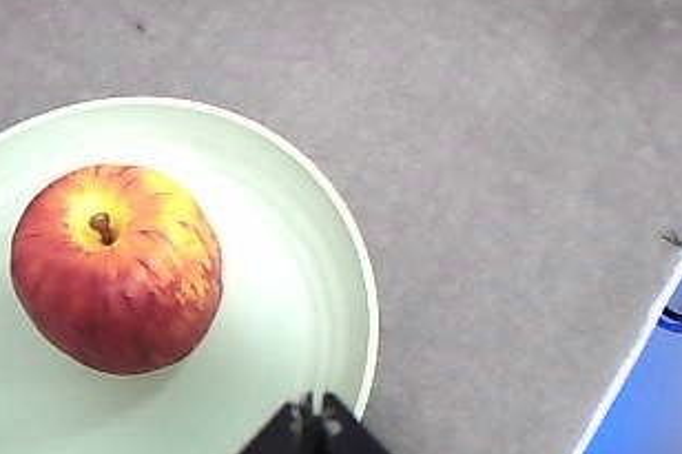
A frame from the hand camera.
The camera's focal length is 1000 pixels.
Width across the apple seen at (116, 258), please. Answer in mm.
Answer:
About 69 mm.
